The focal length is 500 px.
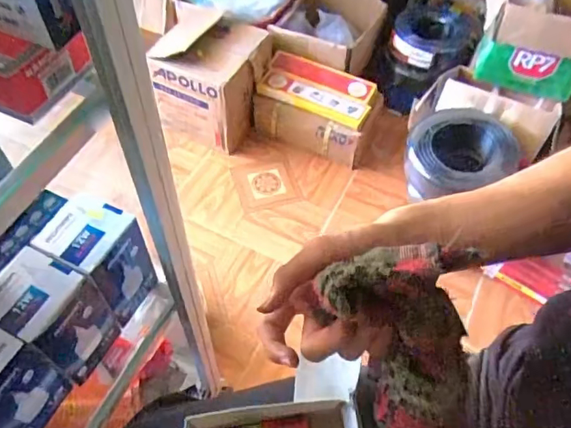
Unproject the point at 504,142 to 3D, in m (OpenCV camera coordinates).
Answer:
(0.472, -0.155, 1.084)

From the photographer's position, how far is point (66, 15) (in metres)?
0.314

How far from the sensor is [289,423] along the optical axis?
0.466 metres

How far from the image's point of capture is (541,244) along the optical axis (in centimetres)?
42.3

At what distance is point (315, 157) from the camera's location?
4.727ft

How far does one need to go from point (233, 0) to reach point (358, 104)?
1.583 ft

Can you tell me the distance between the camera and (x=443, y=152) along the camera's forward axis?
1.134 metres

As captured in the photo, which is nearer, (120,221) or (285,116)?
(120,221)

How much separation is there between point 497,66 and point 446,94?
0.629 feet

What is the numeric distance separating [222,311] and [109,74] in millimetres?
877

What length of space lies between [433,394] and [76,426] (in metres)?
0.678

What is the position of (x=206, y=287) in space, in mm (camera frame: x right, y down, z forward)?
(-189, 178, 1195)

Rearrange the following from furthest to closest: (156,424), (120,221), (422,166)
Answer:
(422,166)
(156,424)
(120,221)

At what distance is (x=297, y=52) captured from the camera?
4.591ft

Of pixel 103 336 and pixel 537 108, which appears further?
pixel 537 108

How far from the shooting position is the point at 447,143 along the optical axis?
1125 millimetres

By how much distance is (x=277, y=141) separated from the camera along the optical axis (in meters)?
1.430

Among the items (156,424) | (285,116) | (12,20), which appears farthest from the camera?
(285,116)

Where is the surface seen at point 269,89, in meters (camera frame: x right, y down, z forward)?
(-0.043, -0.343, 1.376)

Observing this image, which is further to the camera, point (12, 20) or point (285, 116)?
point (285, 116)

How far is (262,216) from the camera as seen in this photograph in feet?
4.379

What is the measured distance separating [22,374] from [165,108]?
1.033 meters

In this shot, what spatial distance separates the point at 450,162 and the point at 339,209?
0.337 m
